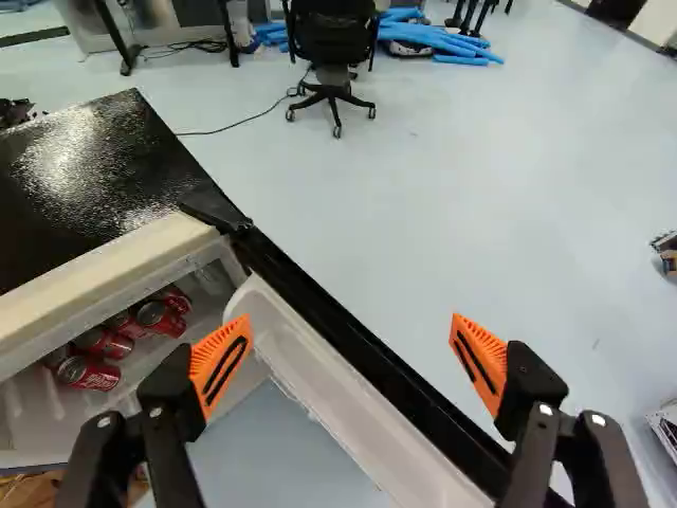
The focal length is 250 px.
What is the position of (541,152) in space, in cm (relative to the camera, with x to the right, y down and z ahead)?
(143.5, -83.4, 185.8)

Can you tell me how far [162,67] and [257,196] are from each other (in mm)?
1784

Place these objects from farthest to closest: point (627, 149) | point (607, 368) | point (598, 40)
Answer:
1. point (598, 40)
2. point (627, 149)
3. point (607, 368)

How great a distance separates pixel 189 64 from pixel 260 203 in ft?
5.950

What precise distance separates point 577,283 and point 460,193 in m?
0.775

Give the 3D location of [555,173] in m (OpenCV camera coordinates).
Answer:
(1.453, -0.643, 1.745)

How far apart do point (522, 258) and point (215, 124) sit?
2.117 meters

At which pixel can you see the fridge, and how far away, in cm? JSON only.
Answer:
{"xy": [86, 158], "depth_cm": 34.5}

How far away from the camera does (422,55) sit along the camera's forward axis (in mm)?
2580

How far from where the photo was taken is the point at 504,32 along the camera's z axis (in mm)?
3232

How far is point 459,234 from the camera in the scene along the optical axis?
1.394 metres

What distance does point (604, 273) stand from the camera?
1.327m

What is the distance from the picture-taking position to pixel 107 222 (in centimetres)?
29.0

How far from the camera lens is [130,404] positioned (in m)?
0.531

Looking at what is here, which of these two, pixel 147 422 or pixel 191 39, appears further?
pixel 191 39

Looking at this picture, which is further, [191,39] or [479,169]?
[191,39]

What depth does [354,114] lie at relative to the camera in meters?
1.930

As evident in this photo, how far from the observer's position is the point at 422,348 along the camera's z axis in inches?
41.32
